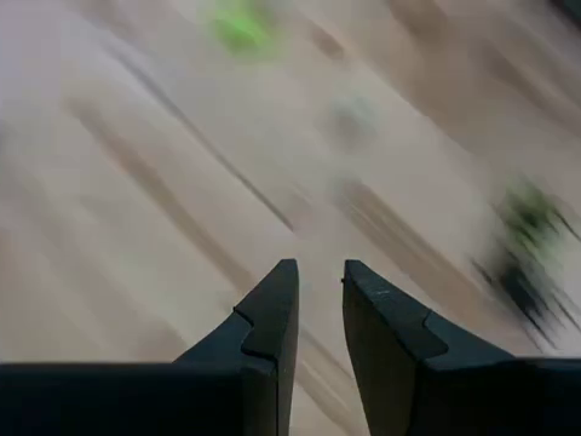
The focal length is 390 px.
> Tell me the distance from the viewpoint to the spot at (460, 103).
18.6 centimetres
> Tell me the distance from the viewpoint to the spot at (240, 189).
21.1 centimetres
> Tell me the distance from the viewpoint to the spot at (177, 125).
21.9 centimetres
